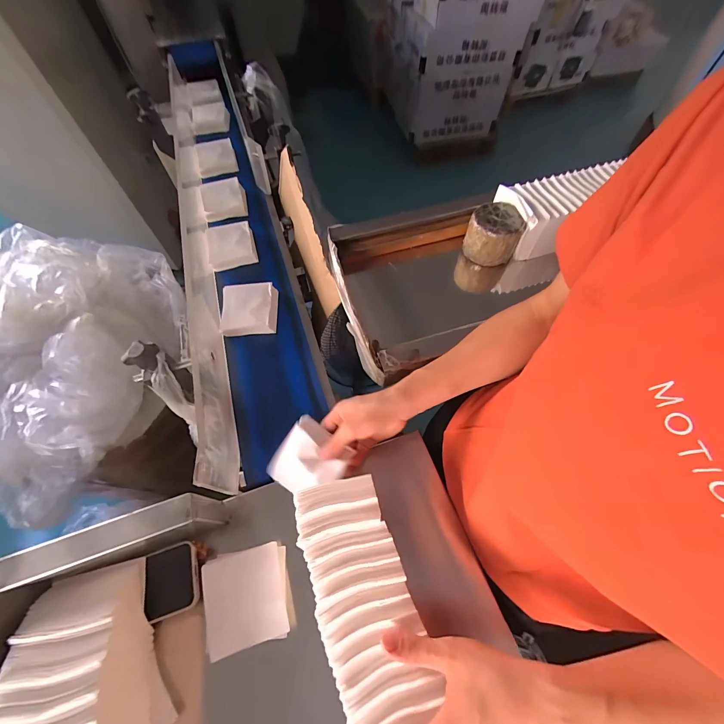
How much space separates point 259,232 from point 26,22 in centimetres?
112.9

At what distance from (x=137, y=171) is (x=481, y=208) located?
4.920 feet

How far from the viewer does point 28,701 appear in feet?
0.981

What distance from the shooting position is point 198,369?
17.52 inches

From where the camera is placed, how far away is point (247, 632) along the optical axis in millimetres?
388

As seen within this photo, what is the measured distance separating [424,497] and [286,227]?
24.85 inches

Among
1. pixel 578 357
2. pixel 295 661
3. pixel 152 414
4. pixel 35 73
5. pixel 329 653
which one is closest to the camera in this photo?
pixel 578 357

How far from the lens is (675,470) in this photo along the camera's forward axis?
18.2 centimetres

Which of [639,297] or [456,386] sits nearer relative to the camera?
[639,297]

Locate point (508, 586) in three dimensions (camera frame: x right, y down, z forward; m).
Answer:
(0.169, 0.258, 0.380)

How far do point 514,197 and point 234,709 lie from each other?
839 mm

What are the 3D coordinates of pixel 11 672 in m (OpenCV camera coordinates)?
(-0.328, 0.291, 0.310)

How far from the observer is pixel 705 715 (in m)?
0.251

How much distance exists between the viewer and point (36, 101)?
109.5 cm

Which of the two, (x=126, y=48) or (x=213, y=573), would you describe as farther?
(x=126, y=48)

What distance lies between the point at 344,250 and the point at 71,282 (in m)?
0.648

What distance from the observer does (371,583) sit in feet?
1.122

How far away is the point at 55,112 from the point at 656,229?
170.7 cm

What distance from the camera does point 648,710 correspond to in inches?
10.00

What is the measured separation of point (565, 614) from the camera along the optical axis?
351 millimetres

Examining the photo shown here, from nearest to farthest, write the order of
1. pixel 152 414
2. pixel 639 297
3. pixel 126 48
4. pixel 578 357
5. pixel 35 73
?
1. pixel 639 297
2. pixel 578 357
3. pixel 152 414
4. pixel 35 73
5. pixel 126 48

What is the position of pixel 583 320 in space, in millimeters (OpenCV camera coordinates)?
(153, -29, 229)

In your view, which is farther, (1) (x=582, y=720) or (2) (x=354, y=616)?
(2) (x=354, y=616)
